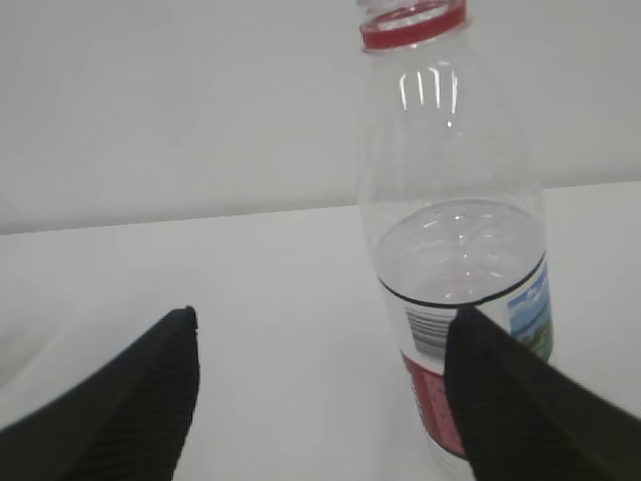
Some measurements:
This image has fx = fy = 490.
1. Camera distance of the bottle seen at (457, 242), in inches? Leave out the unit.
6.3
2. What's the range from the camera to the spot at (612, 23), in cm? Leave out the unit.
35.1
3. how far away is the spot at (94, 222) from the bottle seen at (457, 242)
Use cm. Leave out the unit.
57.2
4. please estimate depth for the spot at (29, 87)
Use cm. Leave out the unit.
52.5
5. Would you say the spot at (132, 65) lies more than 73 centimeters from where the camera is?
no
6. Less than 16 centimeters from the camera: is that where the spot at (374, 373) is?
no
